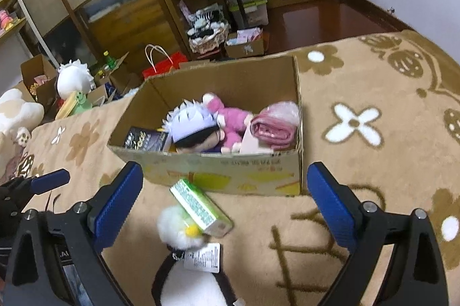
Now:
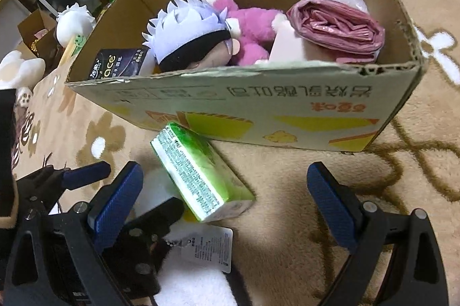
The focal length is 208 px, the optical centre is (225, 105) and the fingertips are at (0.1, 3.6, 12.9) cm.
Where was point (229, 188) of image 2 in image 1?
[218, 214]
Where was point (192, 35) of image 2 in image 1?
[197, 128]
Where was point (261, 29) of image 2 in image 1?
[238, 124]
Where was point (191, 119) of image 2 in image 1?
[196, 176]
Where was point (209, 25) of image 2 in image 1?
[207, 122]
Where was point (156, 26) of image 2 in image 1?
[173, 118]
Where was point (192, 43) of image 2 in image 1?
[197, 133]
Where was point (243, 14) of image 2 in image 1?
[227, 113]
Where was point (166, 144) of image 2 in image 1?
[181, 190]
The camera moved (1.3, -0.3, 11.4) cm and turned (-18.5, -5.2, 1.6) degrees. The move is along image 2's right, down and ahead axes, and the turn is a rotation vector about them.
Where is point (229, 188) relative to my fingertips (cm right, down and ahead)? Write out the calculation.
Match in image 1: (218, 214)
Lens distortion: too large to triangulate
Estimated depth ~ 12.3 cm
Right of the camera ~ 0.3 cm
Down from the camera ~ 5.2 cm
Offset = (right, down, depth) - fingertips = (0.3, 5.2, 12.3) - (0.1, 3.6, 12.9) = (0.2, 1.6, -0.6) cm
Between the fingers? maybe
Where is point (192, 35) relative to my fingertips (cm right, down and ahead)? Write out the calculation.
Match in image 1: (197, 128)
Lens distortion: too large to triangulate
Estimated depth ~ 14.7 cm
Right of the camera ~ -2.4 cm
Down from the camera ~ -5.2 cm
Offset = (right, down, depth) - fingertips = (-2.4, -5.2, 14.7) - (0.1, 3.6, 12.9) = (-2.5, -8.8, 1.8) cm
Between the fingers? no
